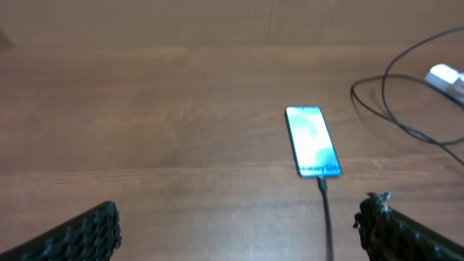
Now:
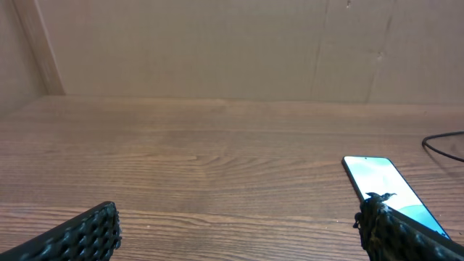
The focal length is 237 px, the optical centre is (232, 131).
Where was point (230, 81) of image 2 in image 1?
[190, 27]
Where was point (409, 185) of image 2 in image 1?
[329, 131]
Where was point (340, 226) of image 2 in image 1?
[275, 167]
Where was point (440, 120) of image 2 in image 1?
[373, 63]
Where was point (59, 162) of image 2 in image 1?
[45, 131]
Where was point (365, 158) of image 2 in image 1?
[302, 108]
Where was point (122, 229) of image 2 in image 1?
[119, 185]
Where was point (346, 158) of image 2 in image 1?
[288, 109]
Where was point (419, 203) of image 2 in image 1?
[330, 145]
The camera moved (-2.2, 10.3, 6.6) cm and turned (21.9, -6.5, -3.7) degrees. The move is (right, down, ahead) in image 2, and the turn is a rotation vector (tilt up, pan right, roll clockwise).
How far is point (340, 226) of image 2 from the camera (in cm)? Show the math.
In image 1: (275, 167)
Lens distortion: small
Corrected for the turn = (275, 167) rotated by (-21.9, 6.5, 3.7) degrees = (307, 278)
Parallax in y = 278 - 226 = 52 px
Pixels from centre = 278 - 131 = 147 px
Depth = (focal length * move down - pixels from centre * move ahead) / parallax = (237 * 10.3 - 147 * 6.6) / 52 = (2441.1 - 970.2) / 52 = 1470.9 / 52 = 28.3 cm
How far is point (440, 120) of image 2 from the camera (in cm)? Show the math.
In image 1: (373, 63)
Lens distortion: small
Corrected for the turn = (373, 63) rotated by (-21.9, 6.5, 3.7) degrees = (409, 164)
Parallax in y = 164 - 120 = 44 px
Pixels from centre = 164 - 131 = 33 px
Depth = (focal length * move down - pixels from centre * move ahead) / parallax = (237 * 10.3 - 33 * 6.6) / 44 = (2441.1 - 217.8) / 44 = 2223.3 / 44 = 50.5 cm
